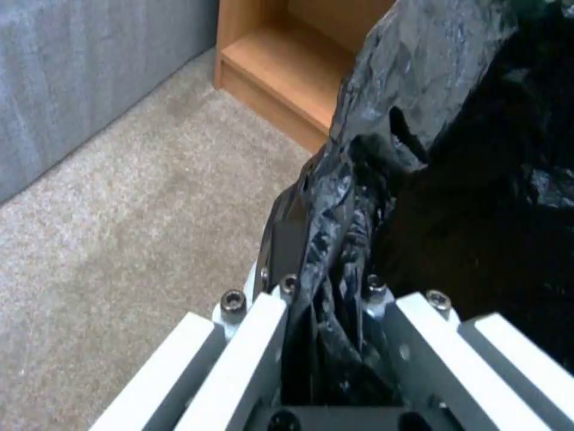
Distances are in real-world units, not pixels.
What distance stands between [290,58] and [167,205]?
1.227 feet

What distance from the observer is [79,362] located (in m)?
0.328

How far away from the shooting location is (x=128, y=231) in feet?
1.389

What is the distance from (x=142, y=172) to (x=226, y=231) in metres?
0.162

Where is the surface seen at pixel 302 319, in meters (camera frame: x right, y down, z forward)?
(0.005, 0.025, 0.093)

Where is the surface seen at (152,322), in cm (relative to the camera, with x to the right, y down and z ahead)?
(-17.0, 10.2, 37.1)

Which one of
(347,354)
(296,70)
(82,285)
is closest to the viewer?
(347,354)

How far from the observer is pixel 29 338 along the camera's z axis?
1.070 feet

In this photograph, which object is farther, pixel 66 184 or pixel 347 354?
pixel 66 184

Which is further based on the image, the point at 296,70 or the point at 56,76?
the point at 296,70

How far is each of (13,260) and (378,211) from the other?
454 millimetres

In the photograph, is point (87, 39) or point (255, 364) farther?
point (87, 39)

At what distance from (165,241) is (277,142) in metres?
0.279

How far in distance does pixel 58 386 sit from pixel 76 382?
0.054ft

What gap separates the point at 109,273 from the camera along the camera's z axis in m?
0.387

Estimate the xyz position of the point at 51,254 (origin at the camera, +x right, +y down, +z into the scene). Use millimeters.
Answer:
(-306, 38, 378)

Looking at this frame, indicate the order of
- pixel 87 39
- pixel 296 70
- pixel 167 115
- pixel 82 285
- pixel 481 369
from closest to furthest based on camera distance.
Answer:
pixel 481 369
pixel 82 285
pixel 87 39
pixel 167 115
pixel 296 70

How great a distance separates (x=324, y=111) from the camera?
58.9 cm

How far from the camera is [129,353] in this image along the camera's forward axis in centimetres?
34.6

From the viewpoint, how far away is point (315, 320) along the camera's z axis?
9.2cm

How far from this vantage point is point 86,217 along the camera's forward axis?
416 millimetres

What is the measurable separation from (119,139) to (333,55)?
0.498 meters

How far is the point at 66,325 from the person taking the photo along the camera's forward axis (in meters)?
0.342
